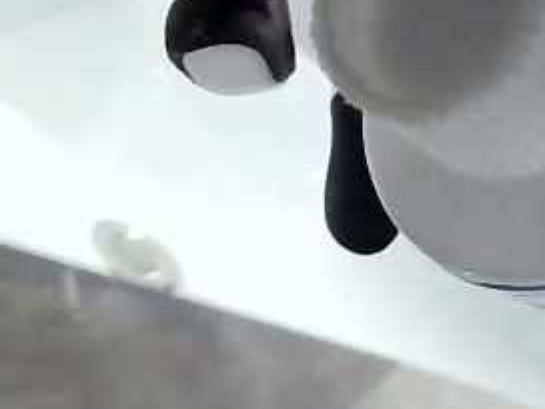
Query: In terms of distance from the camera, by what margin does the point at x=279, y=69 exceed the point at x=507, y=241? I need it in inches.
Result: 2.5
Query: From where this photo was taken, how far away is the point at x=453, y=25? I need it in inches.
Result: 2.2
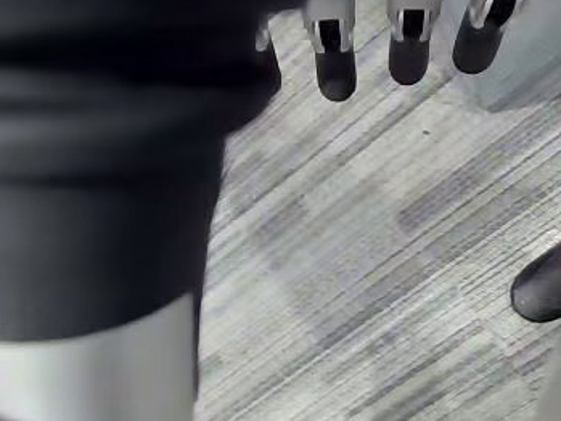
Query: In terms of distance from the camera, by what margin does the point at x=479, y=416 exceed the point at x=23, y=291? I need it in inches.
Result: 18.9
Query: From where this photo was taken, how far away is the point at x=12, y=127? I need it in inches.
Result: 2.4
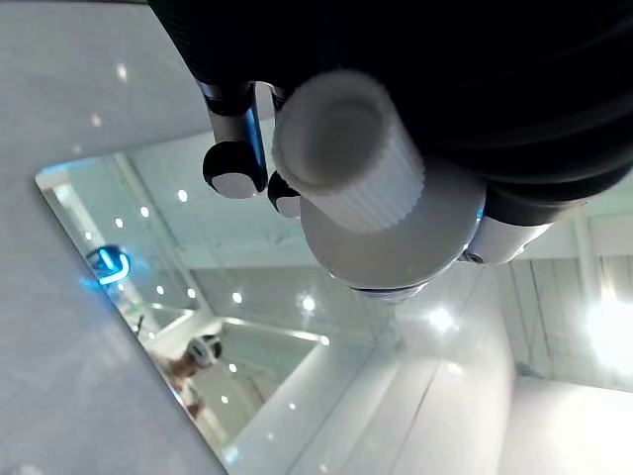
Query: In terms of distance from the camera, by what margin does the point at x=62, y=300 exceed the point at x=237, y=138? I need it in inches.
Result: 11.2
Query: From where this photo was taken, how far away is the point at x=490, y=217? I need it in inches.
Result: 3.2
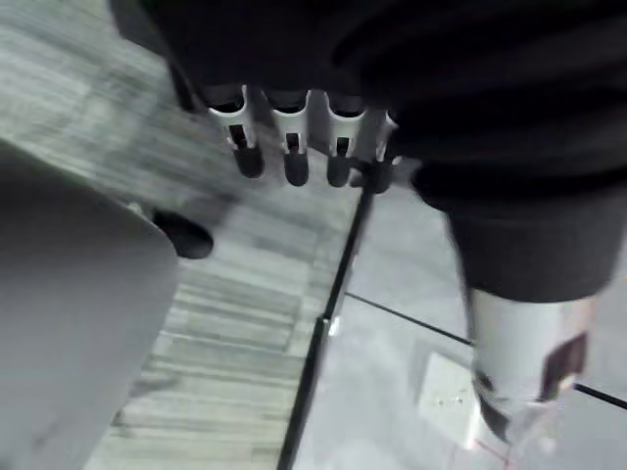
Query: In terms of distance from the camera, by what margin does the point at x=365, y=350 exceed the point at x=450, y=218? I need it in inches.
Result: 20.4
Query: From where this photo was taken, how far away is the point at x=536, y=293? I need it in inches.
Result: 3.0
